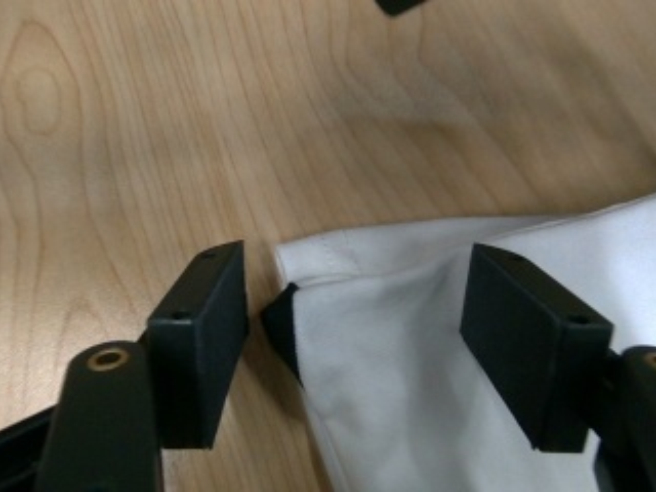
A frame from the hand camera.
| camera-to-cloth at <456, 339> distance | 11.3 cm. |
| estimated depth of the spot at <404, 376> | 10.9 cm. |
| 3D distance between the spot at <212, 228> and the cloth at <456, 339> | 7.0 cm. |
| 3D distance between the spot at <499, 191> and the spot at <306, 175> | 5.8 cm. |
